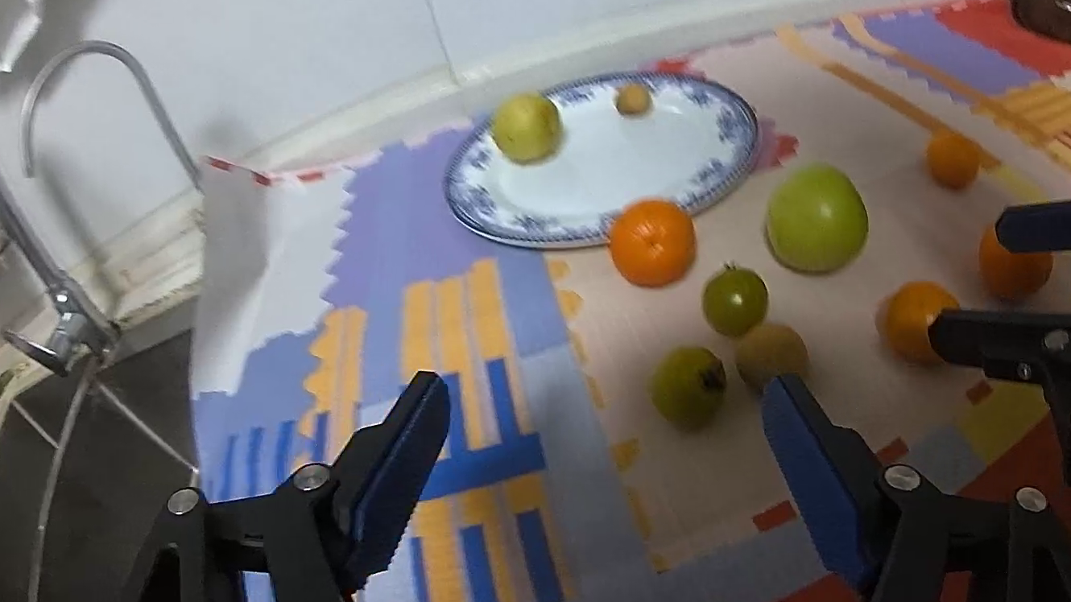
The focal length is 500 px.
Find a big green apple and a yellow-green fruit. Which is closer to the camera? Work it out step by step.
Big green apple: pixel (816, 220), depth ~ 19.8 cm
Yellow-green fruit: pixel (527, 127), depth ~ 32.3 cm
Comparison: 19.8 < 32.3
Closer to the camera: big green apple
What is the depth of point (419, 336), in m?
0.242
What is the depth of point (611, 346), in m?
0.216
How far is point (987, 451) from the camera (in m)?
0.134
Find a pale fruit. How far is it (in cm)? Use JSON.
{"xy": [771, 356], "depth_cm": 17.2}
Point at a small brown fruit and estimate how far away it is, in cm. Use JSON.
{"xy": [634, 98], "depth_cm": 36.2}
